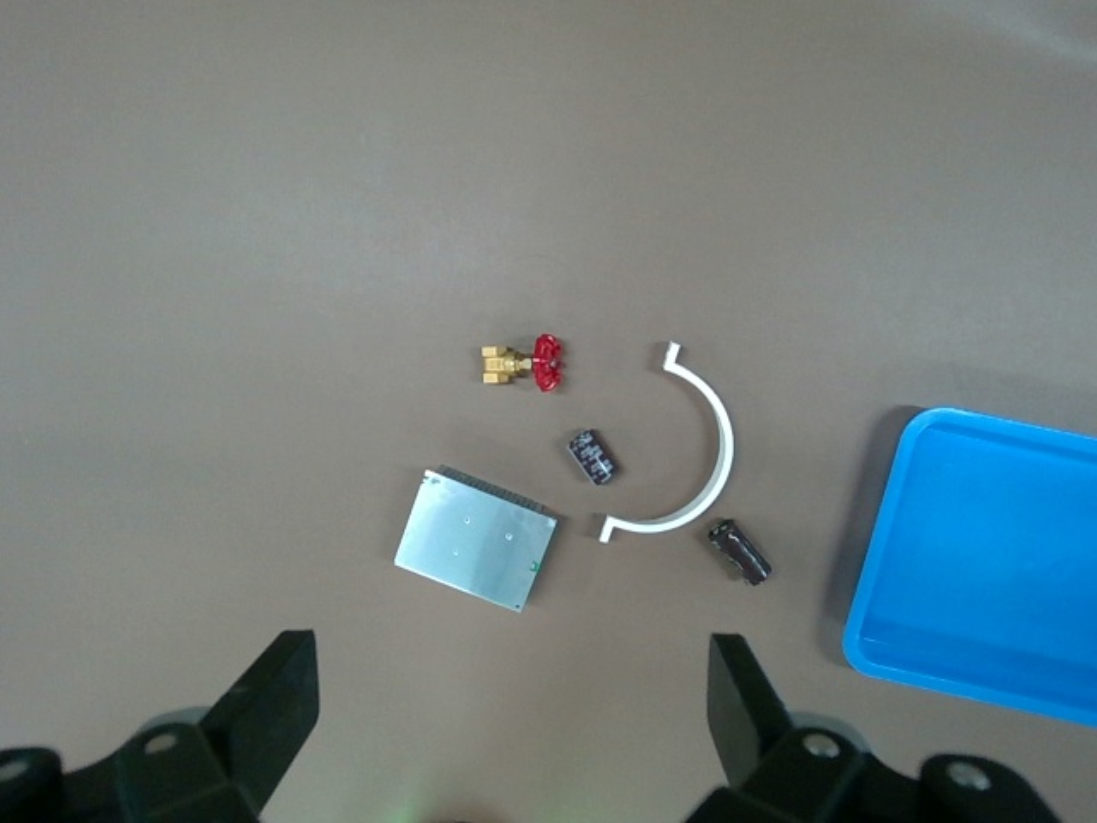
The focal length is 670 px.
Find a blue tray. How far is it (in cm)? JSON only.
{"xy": [977, 592], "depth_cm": 63.8}
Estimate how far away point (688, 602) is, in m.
0.658
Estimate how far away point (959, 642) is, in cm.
64.6
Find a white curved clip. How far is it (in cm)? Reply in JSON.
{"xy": [645, 527], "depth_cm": 62.5}
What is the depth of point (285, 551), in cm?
67.2
